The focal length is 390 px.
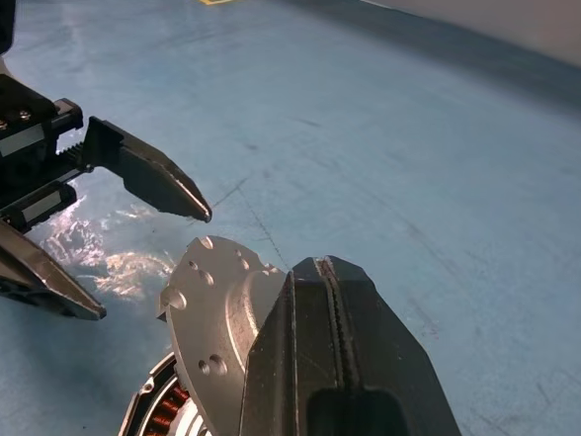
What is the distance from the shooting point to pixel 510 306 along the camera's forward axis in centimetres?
21.6

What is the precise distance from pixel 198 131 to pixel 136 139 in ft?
0.553

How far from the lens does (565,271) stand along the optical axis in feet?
0.771

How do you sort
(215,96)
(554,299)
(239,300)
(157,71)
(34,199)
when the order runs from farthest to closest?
(157,71), (215,96), (554,299), (34,199), (239,300)

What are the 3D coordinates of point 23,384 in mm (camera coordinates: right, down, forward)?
(-125, 78, 174)

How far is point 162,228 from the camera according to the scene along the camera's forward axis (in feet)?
0.825

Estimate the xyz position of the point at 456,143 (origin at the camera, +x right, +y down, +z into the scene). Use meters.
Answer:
(0.141, -0.063, 0.335)

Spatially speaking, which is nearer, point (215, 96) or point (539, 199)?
point (539, 199)

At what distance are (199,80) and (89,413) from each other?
13.73 inches

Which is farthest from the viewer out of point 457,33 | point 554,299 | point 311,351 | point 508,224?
point 457,33

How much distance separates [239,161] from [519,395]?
232 mm

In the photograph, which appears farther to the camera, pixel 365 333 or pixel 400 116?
pixel 400 116

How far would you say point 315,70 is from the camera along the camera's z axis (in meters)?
0.444

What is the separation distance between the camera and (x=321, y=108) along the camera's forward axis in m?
0.377

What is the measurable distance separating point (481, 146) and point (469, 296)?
0.163m

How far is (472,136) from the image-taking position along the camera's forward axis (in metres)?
0.344

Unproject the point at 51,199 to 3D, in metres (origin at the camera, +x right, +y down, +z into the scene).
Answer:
(-0.109, -0.009, 0.173)

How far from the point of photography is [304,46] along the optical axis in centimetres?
50.0

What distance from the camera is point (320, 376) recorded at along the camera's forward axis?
6.0cm

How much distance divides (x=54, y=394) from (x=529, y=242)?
0.919 ft

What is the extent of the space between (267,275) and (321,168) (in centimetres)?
19.7

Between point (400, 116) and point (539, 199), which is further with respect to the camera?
point (400, 116)

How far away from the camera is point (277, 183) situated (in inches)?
11.41
